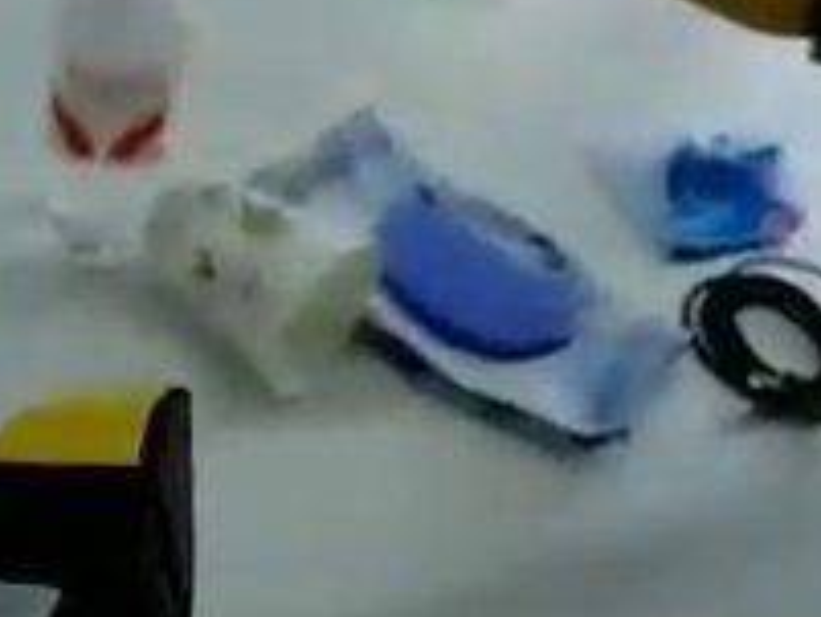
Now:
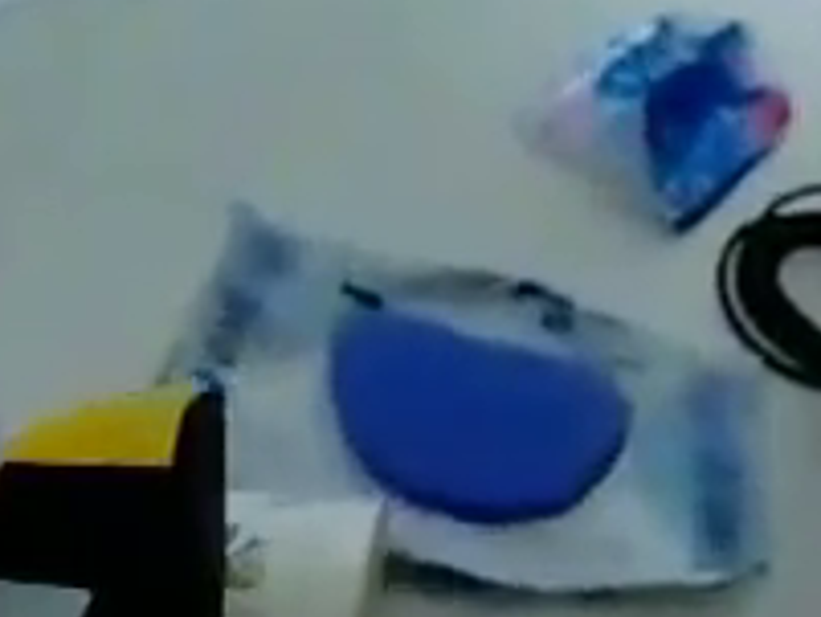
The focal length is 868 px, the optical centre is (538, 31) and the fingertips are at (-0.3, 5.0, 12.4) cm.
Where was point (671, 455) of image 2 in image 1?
[593, 362]
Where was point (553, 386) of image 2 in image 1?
[529, 293]
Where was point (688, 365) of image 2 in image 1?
[635, 324]
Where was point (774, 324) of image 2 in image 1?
[717, 336]
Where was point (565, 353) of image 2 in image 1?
[547, 280]
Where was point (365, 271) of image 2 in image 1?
[433, 182]
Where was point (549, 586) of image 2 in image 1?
[469, 387]
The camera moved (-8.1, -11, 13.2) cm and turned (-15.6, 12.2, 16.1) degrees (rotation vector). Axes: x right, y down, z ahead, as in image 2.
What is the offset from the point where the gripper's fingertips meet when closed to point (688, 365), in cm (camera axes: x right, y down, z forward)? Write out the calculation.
In image 1: (635, 324)
Lens distortion: significant, but it mostly cancels in the depth
Without the rotation = (635, 324) rotated by (15.6, -12.2, -16.1) degrees = (492, 68)
Parallax in y = 68 − 365 = -297 px
Pixels from centre = 68 − 31 = 37 px
Depth = (focal length × move down − pixels from centre × move ahead) / parallax = (868 × (-11) − 37 × 13.2) / (-297) = (-9548 − 488.4) / (-297) = -10036.4 / (-297) = 33.8 cm
Right of the camera ≈ 6.2 cm
Down from the camera ≈ 13.8 cm
From the fingertips = (right, down, depth) − fingertips = (6.2, 13.8, 33.8) − (-0.3, 5.0, 12.4) = (6.5, 8.8, 21.4) cm
Between the fingers? no
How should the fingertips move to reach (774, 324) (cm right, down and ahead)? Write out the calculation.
In image 1: (717, 336)
Lens distortion: significant, but it mostly cancels in the depth
Without the rotation = (717, 336) rotated by (15.6, -12.2, -16.1) degrees = (567, 54)
Parallax in y = 54 − 324 = -270 px
Pixels from centre = 54 − 31 = 23 px
Depth = (focal length × move down − pixels from centre × move ahead) / parallax = (868 × (-11) − 23 × 13.2) / (-270) = (-9548 − 303.6) / (-270) = -9851.6 / (-270) = 36.5 cm
Right of the camera ≈ 10.6 cm
Down from the camera ≈ 13.2 cm
From the fingertips = (right, down, depth) − fingertips = (10.6, 13.2, 36.5) − (-0.3, 5.0, 12.4) = (10.9, 8.2, 24.1) cm
Between the fingers? no
